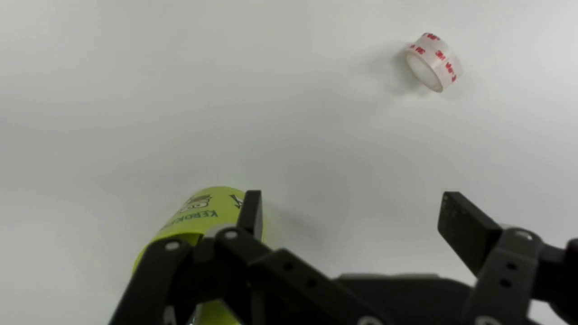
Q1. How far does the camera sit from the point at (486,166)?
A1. Roughly 30.3 centimetres.

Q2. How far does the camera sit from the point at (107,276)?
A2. Roughly 33.3 centimetres.

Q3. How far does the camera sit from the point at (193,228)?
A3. Roughly 21.4 centimetres.

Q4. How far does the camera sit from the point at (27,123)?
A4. Roughly 29.3 centimetres.

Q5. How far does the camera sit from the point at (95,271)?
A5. Roughly 33.2 centimetres.

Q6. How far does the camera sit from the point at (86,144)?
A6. Roughly 29.8 centimetres.

